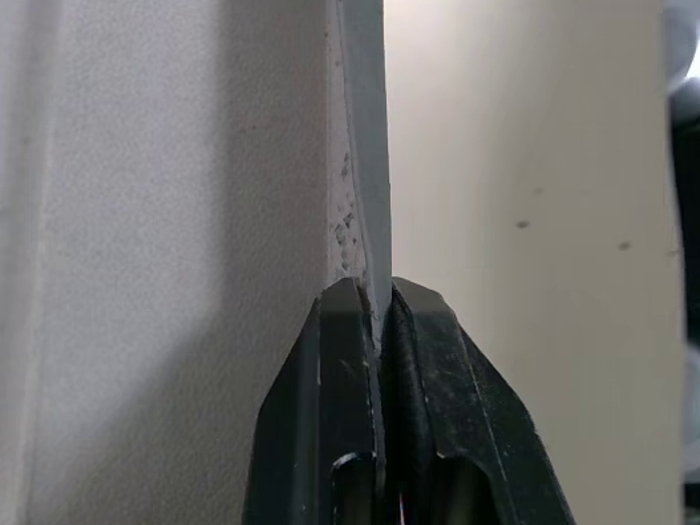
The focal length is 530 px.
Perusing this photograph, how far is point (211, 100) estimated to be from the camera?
117 millimetres

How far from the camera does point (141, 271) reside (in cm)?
10.5

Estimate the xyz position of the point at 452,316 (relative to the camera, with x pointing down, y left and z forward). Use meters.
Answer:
(0.008, -0.014, 0.075)

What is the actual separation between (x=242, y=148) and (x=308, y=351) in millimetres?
63

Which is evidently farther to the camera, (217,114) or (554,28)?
(554,28)

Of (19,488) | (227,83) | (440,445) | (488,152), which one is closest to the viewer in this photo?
(440,445)

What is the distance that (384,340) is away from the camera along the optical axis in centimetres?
7.8

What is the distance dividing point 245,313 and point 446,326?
0.154ft

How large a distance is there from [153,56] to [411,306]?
85mm

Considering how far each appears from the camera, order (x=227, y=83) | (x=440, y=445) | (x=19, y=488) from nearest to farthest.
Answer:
1. (x=440, y=445)
2. (x=19, y=488)
3. (x=227, y=83)

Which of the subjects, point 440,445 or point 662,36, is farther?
point 662,36

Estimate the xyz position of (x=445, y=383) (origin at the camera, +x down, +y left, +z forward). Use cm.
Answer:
(1.5, -1.2, 6.6)

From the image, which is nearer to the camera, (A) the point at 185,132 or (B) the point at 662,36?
(A) the point at 185,132

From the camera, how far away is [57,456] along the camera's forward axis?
9.3 centimetres

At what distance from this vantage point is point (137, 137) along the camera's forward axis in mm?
110

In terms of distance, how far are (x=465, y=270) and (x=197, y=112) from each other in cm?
8.5

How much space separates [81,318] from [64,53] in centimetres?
6.0

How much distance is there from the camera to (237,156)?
0.116 meters

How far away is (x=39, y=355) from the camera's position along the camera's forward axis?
0.321 feet

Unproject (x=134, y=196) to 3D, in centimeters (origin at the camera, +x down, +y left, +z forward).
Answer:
(-1.4, 4.5, 10.8)

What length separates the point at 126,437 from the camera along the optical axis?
0.307 ft

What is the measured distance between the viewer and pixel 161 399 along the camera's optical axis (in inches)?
3.81

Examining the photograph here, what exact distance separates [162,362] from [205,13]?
8.2 centimetres
